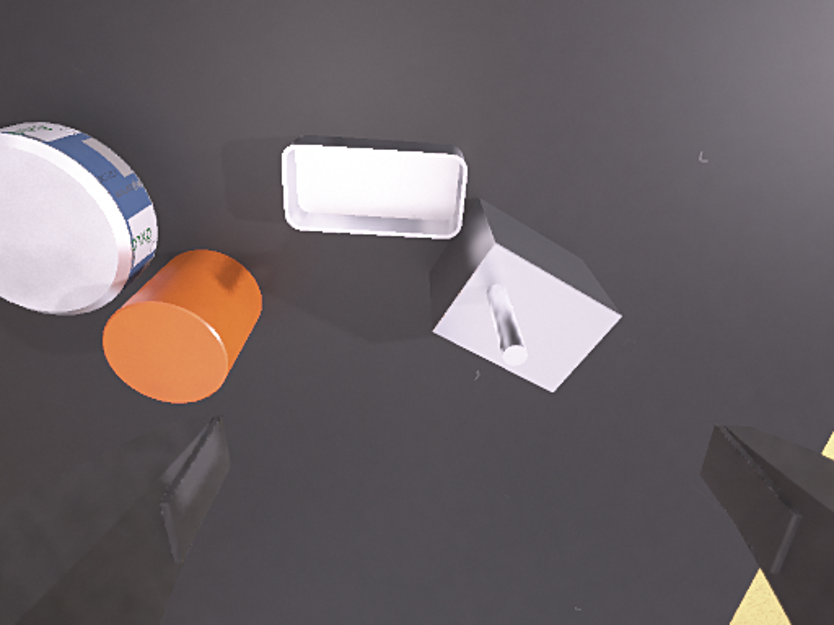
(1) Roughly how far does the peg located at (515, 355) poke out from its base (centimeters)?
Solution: 4.6 centimeters
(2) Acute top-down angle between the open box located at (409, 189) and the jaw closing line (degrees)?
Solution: 3 degrees
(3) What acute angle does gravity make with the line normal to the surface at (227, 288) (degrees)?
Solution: 90 degrees
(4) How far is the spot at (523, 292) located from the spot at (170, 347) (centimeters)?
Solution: 15.5 centimeters
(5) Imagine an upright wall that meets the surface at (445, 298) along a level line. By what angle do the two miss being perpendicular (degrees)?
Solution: 89 degrees
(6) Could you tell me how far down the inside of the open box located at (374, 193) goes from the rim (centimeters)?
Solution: 2.1 centimeters
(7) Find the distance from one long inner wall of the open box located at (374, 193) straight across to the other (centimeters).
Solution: 3.5 centimeters
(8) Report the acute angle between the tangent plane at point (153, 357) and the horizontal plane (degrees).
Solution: 0 degrees
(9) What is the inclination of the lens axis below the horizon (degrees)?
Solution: 61 degrees
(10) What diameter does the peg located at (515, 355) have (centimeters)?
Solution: 0.8 centimeters
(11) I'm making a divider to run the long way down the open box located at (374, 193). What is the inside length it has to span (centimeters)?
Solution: 7.7 centimeters
